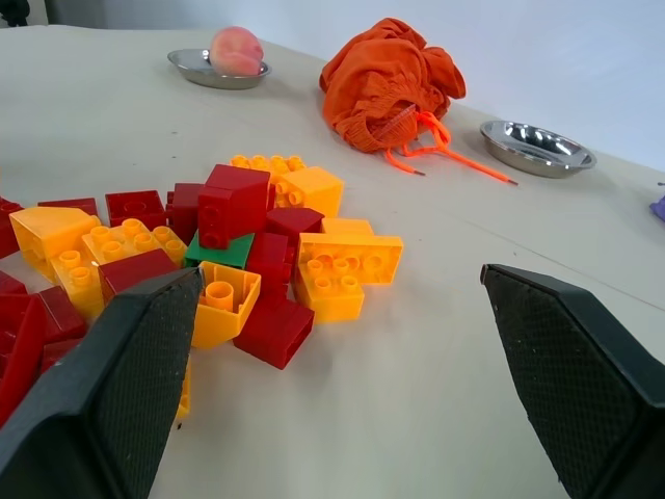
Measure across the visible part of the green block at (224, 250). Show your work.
Actual size ≈ 2.9 cm
Edge pixels: (188, 249), (249, 251)
Size in the image = √((249 − 188)² + (251 − 249)²) = 61 px
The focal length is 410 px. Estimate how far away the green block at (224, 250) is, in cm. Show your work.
Distance = focal length × actual size ÷ size in the image = 410 × 2.9 ÷ 61 = 19.5 cm
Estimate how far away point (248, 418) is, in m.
0.167
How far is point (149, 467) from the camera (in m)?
0.071
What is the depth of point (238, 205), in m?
0.204
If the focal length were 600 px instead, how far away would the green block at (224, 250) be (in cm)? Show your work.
Distance = focal length × actual size ÷ size in the image = 600 × 2.9 ÷ 61 = 28.5 cm
